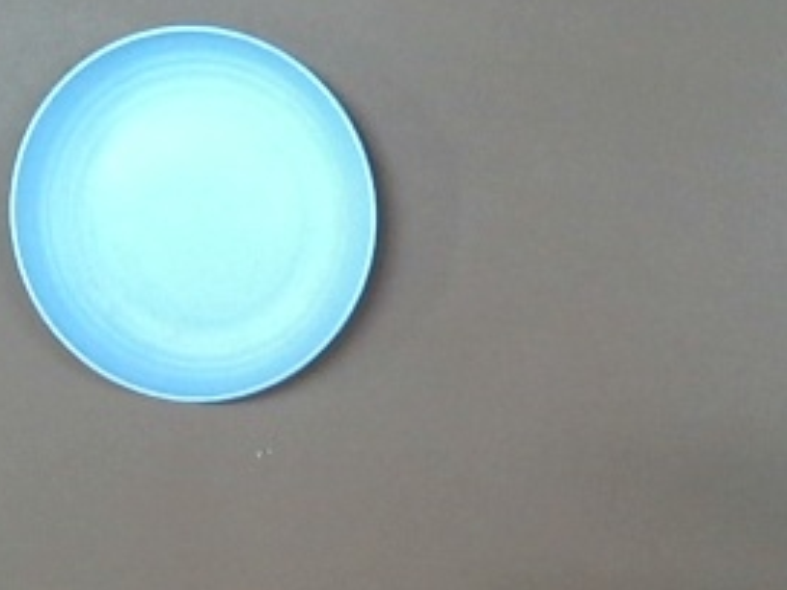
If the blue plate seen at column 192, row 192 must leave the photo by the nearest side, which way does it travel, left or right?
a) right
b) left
b
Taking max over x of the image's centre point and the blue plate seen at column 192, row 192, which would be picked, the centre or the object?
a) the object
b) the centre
b
